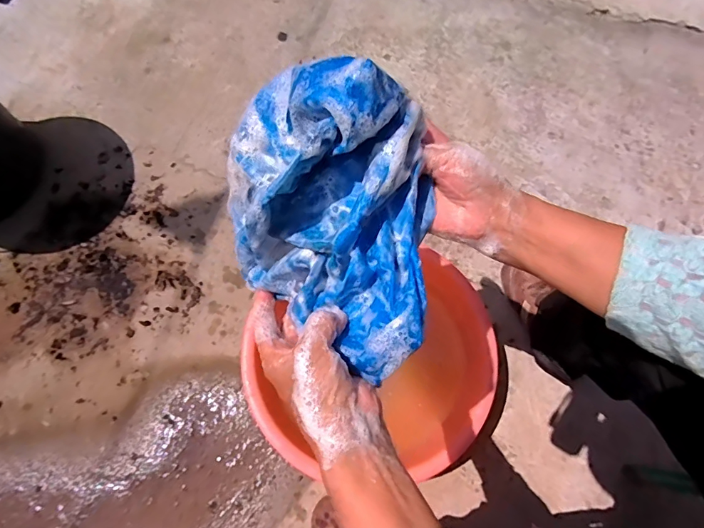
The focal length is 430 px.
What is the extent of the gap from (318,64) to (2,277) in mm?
829

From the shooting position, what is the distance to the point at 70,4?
1.024 meters

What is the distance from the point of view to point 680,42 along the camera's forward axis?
0.970m

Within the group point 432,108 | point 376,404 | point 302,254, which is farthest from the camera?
point 432,108

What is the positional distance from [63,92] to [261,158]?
0.879m

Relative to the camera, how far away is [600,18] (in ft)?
3.303

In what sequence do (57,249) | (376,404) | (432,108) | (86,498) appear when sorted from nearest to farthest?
(376,404) → (86,498) → (57,249) → (432,108)

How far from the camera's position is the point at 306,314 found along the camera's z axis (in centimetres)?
32.7

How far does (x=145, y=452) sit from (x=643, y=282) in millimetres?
751

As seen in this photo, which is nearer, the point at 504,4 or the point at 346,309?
the point at 346,309

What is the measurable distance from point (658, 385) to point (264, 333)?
0.335 m

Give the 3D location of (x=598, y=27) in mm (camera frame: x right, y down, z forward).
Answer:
(575, -550, 1001)

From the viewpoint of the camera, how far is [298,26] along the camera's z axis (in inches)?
39.72

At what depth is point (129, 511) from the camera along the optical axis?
2.252ft

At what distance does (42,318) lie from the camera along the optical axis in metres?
0.781

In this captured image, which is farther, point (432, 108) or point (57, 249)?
point (432, 108)

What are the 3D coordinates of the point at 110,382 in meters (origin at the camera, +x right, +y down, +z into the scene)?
(-0.421, 0.206, 0.750)

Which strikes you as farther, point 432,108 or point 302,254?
point 432,108

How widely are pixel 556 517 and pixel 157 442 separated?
2.159 feet

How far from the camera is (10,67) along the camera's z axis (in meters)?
0.941

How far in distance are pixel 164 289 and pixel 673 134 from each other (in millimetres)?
1088

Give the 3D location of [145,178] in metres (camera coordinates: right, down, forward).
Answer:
(-0.421, -0.175, 0.877)

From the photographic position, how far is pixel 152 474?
2.320ft
